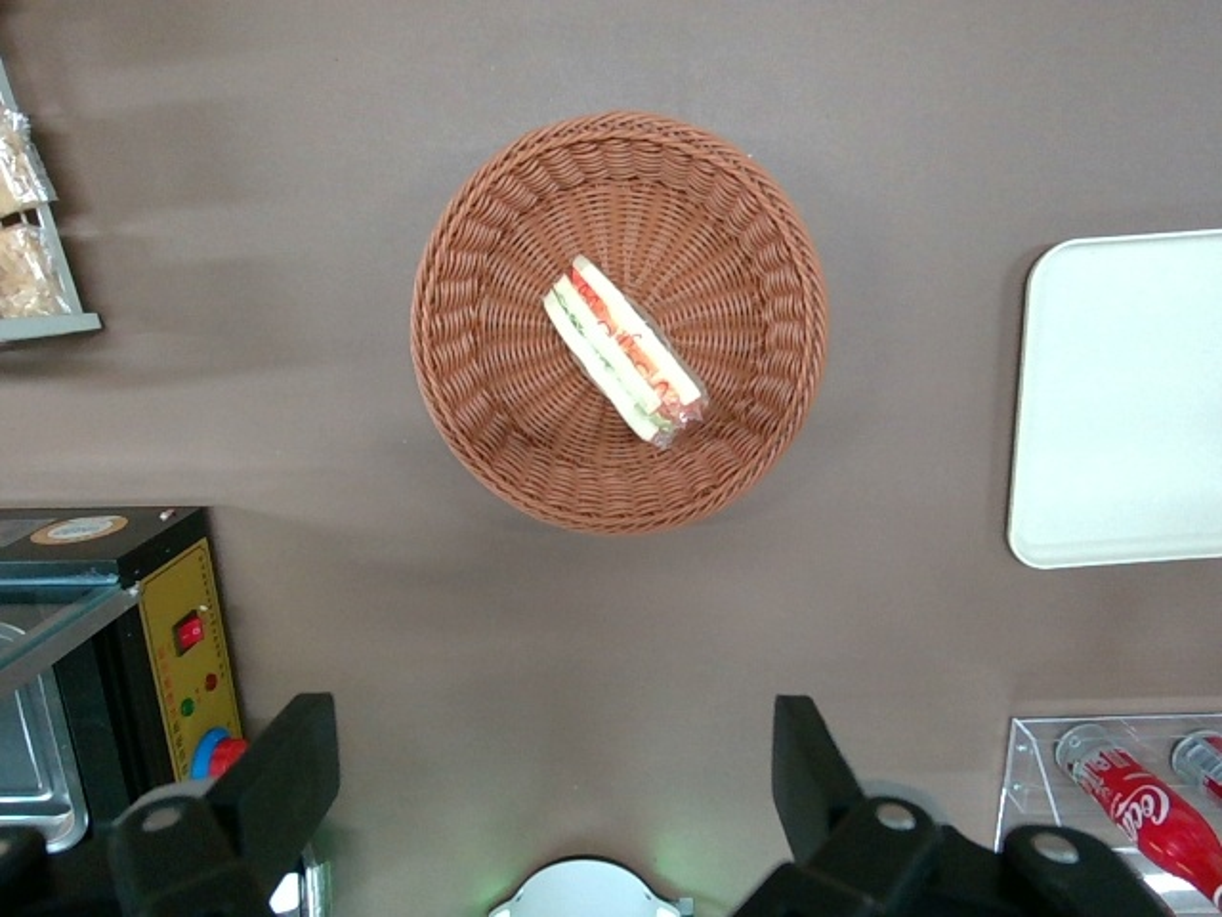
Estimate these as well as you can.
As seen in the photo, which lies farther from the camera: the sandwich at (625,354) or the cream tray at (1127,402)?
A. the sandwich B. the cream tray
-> B.
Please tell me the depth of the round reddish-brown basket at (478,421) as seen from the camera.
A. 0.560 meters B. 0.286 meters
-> A.
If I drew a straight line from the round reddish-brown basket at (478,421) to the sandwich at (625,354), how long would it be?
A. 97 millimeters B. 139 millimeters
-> B.
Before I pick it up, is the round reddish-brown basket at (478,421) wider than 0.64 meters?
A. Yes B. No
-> B.
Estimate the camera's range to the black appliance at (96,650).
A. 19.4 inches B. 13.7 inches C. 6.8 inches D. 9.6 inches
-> A.
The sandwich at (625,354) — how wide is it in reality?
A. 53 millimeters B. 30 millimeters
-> A.
